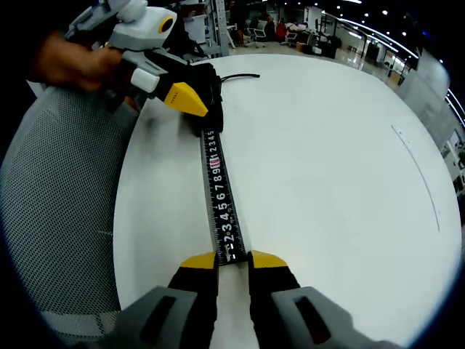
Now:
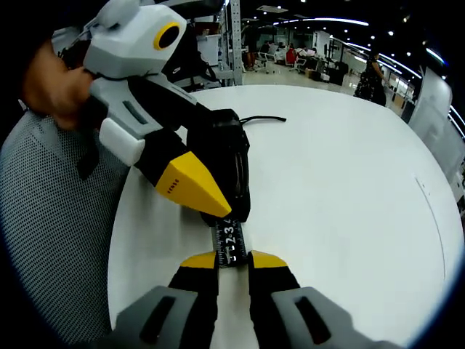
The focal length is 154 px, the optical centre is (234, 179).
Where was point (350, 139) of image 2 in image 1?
[317, 89]
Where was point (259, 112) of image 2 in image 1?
[238, 73]
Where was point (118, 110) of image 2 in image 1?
[143, 64]
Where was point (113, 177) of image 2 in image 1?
[123, 128]
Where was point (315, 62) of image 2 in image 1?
[307, 36]
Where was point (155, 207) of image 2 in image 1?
[158, 136]
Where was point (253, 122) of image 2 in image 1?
[233, 80]
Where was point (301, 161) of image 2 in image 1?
[268, 100]
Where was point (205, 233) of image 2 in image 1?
[194, 143]
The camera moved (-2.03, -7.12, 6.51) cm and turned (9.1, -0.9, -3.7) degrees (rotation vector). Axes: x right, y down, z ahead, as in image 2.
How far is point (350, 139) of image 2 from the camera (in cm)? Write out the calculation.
In image 1: (317, 89)
Lens distortion: too large to triangulate
Depth ≈ 23.3 cm
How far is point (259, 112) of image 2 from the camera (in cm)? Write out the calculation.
In image 1: (238, 73)
Lens distortion: too large to triangulate
Depth ≈ 28.9 cm
